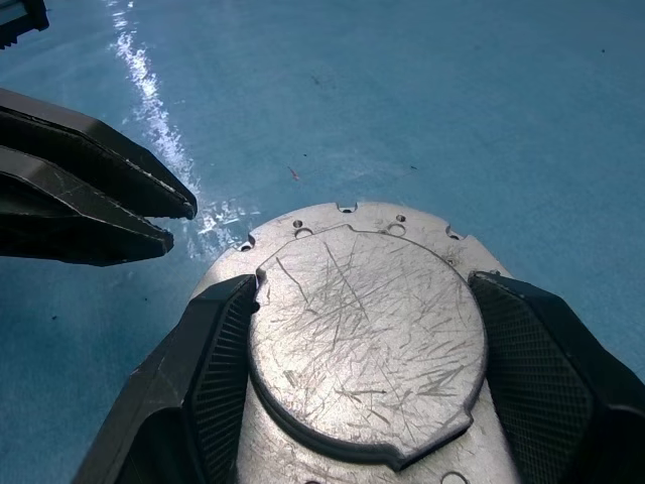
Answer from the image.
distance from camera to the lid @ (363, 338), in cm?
Approximately 8.9 centimeters.

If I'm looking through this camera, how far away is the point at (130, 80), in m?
Roughly 0.285 meters from the viewpoint.

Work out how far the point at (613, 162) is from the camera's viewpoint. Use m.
0.212 meters or so.

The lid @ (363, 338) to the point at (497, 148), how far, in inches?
6.9 inches or so.

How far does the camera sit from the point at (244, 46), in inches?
I'd estimate 12.2 inches.

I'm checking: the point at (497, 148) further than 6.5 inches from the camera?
Yes

